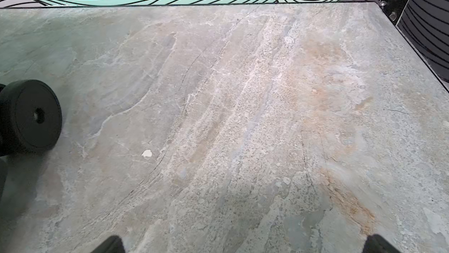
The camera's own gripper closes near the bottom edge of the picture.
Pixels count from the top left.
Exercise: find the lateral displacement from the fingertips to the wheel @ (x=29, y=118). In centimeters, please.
Roughly 16.4 cm to the left for the wheel @ (x=29, y=118).
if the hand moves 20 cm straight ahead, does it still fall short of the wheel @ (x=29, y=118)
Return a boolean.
false
